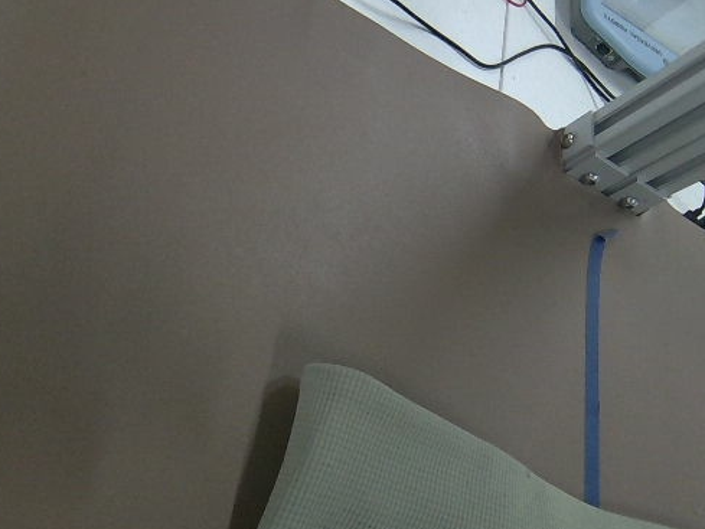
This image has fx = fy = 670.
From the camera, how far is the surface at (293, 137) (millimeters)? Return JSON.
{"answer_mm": 301}
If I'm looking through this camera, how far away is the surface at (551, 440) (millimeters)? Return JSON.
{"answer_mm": 318}
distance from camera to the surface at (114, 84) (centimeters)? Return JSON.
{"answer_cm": 26.3}
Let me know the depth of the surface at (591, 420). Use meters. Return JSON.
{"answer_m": 0.338}
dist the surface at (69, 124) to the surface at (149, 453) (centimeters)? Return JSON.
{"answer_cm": 12.4}
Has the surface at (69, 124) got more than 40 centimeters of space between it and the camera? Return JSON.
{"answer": false}
